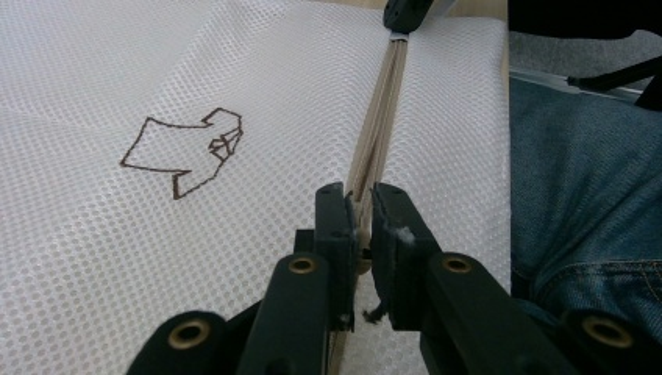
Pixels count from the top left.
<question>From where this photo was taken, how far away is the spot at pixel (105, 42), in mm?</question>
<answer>Around 232 millimetres</answer>
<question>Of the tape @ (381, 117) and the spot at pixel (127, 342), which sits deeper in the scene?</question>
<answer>The tape @ (381, 117)</answer>
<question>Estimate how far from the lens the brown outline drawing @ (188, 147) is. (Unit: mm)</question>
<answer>Around 185 millimetres</answer>
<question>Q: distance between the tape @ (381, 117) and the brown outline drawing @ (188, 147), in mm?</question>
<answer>Around 109 millimetres</answer>
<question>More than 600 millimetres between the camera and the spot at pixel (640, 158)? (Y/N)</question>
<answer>N</answer>
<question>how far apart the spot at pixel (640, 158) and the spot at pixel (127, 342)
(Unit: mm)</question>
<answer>Around 322 millimetres</answer>
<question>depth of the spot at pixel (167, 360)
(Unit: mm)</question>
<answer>Around 51 millimetres</answer>
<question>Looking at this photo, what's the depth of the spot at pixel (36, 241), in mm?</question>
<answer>Around 152 millimetres</answer>
